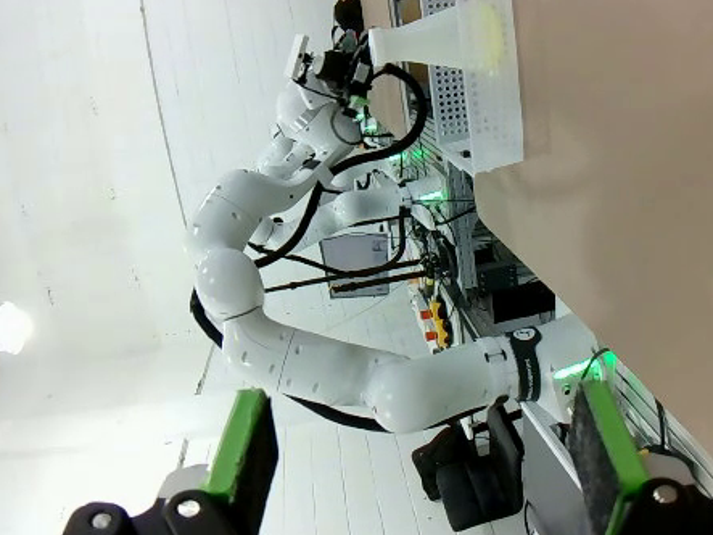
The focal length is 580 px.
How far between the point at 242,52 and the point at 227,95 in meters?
0.338

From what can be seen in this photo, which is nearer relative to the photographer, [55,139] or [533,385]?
[533,385]

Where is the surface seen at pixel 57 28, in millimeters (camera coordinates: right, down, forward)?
(-2279, -1754, 3729)

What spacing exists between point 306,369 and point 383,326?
3.103 m

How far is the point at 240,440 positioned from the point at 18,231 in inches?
194.45

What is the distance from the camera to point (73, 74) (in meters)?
3.875

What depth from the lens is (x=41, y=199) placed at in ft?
13.654

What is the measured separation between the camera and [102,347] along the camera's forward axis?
15.329 feet

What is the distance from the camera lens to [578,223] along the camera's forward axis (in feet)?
1.993

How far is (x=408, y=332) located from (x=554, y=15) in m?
3.403

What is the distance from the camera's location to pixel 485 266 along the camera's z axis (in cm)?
208.5

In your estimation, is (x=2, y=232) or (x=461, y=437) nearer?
(x=461, y=437)

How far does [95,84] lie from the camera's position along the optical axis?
3.931 m

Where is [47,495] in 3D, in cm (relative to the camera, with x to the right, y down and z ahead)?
(-202.0, 147.0, 322.2)

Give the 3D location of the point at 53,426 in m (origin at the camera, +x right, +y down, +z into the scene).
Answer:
(-2.271, 1.183, 3.855)

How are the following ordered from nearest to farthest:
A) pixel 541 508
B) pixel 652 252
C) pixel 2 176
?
pixel 652 252
pixel 541 508
pixel 2 176

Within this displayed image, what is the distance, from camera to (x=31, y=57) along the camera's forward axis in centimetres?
376.8

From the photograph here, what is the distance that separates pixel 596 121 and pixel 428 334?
1.737 meters

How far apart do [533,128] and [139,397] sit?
13.487ft

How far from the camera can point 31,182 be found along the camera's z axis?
4101mm

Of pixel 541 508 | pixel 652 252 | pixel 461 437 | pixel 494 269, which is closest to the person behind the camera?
pixel 652 252

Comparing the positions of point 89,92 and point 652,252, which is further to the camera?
point 89,92

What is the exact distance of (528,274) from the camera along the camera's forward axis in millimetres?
2159
